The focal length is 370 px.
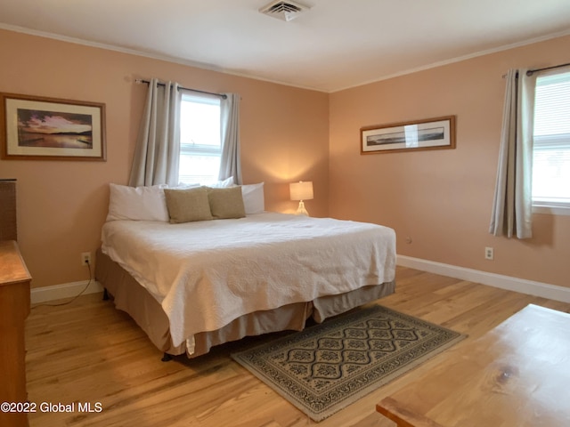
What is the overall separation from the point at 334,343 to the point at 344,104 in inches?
140

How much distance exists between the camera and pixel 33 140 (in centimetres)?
310

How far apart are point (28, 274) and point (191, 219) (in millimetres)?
1941

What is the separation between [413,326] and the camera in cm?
268

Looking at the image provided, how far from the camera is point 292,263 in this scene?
2.33 metres

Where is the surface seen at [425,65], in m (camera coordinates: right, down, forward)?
(1.55, -1.63, 4.04)

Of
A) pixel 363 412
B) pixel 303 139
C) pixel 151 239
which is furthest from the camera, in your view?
pixel 303 139

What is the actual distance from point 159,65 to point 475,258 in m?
3.78

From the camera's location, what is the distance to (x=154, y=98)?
3.59m

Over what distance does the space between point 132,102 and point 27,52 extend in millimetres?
879

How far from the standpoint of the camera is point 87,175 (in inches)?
133

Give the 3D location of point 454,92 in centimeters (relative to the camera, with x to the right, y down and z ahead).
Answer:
(178, -126, 384)

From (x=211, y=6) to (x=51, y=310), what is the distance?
269cm

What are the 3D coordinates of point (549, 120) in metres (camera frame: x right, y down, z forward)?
(2.33, -0.82, 3.24)

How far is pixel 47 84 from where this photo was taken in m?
3.15

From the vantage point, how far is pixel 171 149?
3729 mm

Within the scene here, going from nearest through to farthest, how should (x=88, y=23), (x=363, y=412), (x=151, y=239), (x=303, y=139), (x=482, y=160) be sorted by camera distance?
(x=363, y=412) → (x=151, y=239) → (x=88, y=23) → (x=482, y=160) → (x=303, y=139)

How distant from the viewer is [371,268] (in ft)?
9.23

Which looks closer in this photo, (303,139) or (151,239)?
(151,239)

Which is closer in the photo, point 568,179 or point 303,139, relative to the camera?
point 568,179

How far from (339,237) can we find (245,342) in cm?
97

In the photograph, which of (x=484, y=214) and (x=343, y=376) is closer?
(x=343, y=376)

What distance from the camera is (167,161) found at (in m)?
3.73
